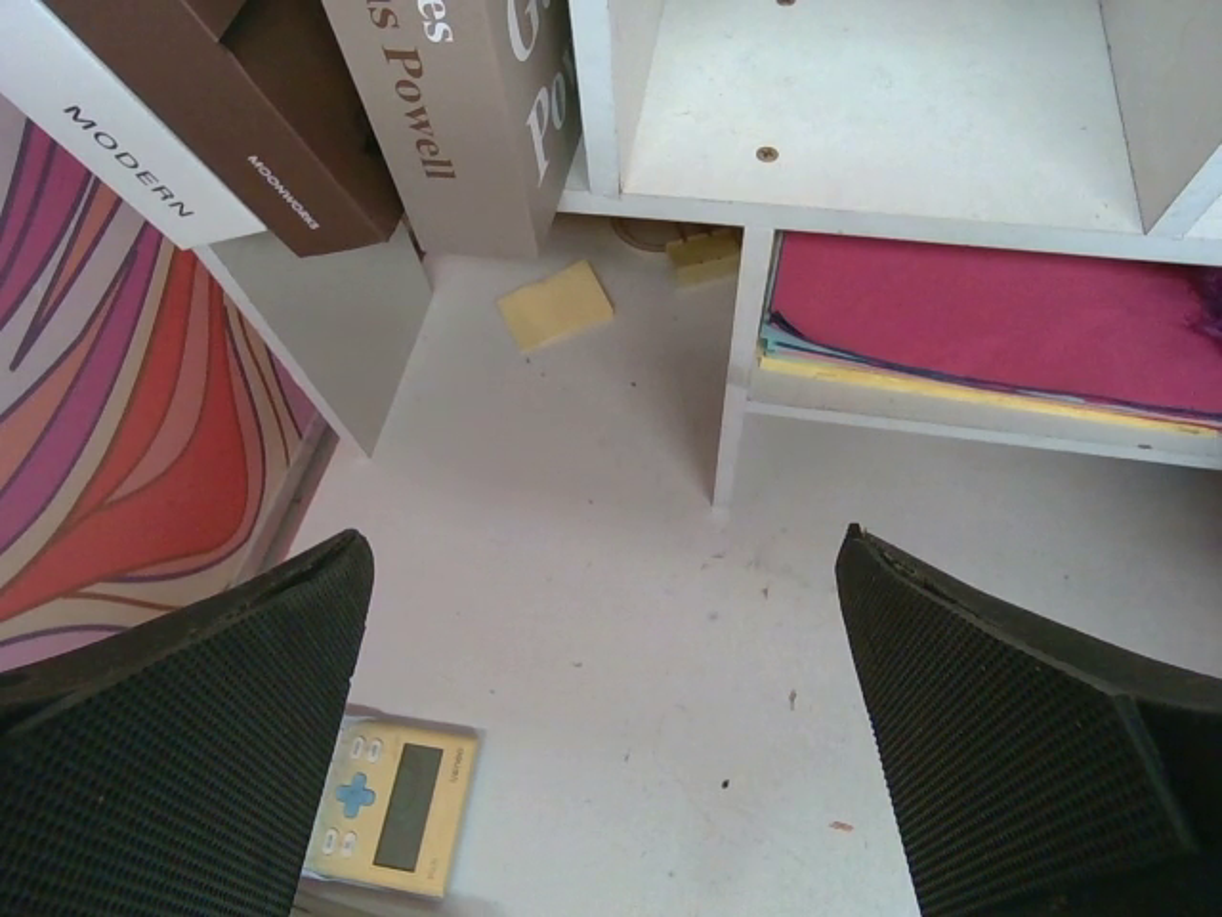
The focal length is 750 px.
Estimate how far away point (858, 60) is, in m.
0.29
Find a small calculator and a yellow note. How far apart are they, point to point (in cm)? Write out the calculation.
Small calculator: at (392, 803), depth ≈ 39.1 cm
Yellow note: at (566, 304), depth ≈ 55.8 cm
Gap in the image plane ≈ 30.6 cm
Depth gap = 55.8 − 39.1 = 16.7 cm
Total distance = √(gap in the image plane² + depth gap²) = √(30.6² + 16.7²) = 34.9 cm
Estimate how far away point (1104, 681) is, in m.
0.07
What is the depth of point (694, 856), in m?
0.38
